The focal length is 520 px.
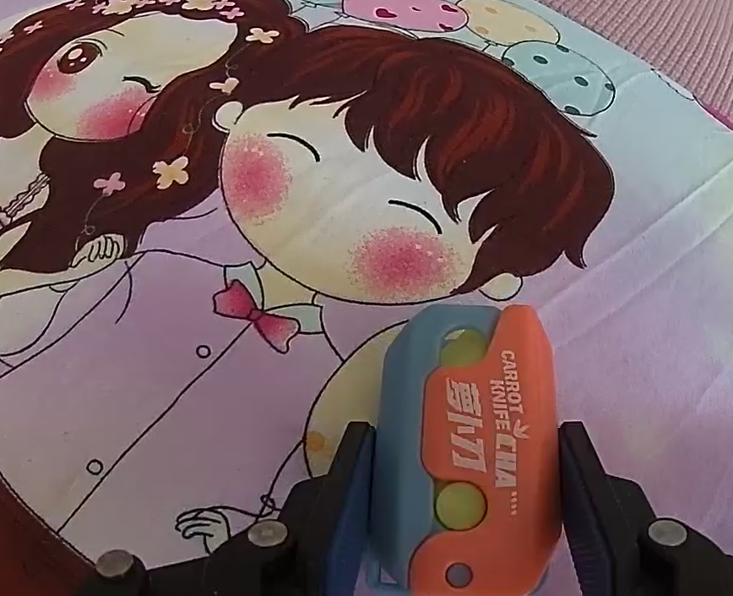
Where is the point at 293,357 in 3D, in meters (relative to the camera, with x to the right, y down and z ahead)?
(-0.020, 0.016, 0.140)

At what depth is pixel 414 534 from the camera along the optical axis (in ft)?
0.319

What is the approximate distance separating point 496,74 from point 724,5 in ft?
1.306

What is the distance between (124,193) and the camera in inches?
6.14

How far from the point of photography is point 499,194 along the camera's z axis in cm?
17.1

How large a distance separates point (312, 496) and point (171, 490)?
4.5cm

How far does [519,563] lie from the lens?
9.3 cm

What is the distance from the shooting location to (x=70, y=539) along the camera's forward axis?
0.337 ft

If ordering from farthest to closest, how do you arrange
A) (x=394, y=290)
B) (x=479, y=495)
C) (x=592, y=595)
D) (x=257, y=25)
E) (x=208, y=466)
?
(x=257, y=25) → (x=394, y=290) → (x=208, y=466) → (x=479, y=495) → (x=592, y=595)

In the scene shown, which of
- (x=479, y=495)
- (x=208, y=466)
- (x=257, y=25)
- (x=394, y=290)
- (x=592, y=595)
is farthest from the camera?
(x=257, y=25)

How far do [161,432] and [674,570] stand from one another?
0.116m

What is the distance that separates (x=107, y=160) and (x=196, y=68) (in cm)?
5.2

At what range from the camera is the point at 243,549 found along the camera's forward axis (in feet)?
0.249

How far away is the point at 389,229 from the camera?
0.524 ft

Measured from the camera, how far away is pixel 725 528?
12.0 cm

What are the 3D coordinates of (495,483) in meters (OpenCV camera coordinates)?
(0.025, 0.038, 0.099)

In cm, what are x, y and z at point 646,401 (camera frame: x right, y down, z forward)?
(8.5, 3.2, 14.0)

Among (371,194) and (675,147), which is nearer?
(371,194)

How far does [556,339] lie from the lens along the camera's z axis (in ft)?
0.482

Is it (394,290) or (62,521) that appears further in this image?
(394,290)

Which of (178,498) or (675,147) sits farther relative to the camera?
(675,147)

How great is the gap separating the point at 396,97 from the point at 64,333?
0.465ft

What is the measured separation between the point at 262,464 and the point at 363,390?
0.034 meters
